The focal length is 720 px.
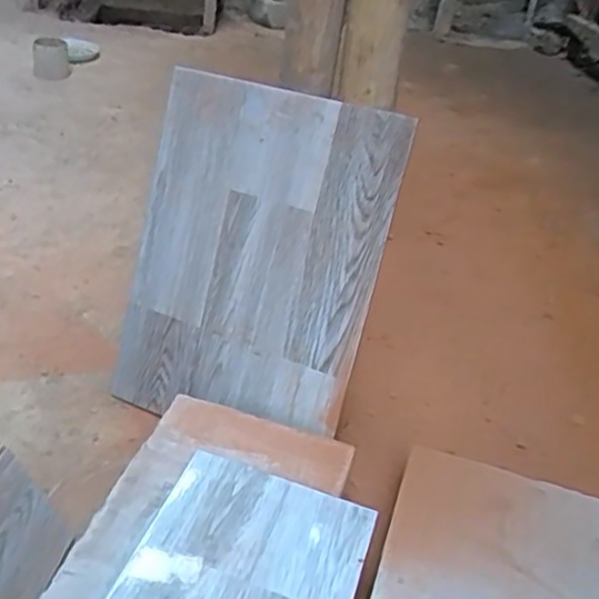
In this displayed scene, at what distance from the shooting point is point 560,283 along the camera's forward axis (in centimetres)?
129.4

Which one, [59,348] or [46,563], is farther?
[59,348]

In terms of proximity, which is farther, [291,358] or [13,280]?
[13,280]

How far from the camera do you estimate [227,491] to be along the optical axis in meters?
0.673

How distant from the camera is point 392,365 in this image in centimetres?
101.2

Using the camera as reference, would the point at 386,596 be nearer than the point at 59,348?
Yes

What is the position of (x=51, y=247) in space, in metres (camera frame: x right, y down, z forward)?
(-0.405, -0.085, 1.150)

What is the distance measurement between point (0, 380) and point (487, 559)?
0.590m

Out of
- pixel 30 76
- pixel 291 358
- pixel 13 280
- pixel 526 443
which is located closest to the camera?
pixel 291 358

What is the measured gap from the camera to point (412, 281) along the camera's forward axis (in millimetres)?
1172

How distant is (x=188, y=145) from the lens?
0.785 metres

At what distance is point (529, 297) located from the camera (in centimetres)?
121.9

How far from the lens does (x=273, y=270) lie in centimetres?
78.0

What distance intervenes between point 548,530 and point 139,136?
1.226m

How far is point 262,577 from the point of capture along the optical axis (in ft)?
1.975

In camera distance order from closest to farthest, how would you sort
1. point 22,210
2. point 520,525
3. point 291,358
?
point 520,525 → point 291,358 → point 22,210

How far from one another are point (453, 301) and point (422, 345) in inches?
5.73

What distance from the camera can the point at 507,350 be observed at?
1089mm

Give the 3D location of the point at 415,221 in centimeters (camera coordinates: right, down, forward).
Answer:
(22.0, -14.9, 138.1)

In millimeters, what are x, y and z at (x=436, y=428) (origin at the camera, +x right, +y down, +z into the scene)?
(170, 160, 923)

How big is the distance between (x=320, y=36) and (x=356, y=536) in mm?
484

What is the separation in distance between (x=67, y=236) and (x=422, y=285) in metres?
0.600

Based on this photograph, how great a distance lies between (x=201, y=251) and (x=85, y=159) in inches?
29.91
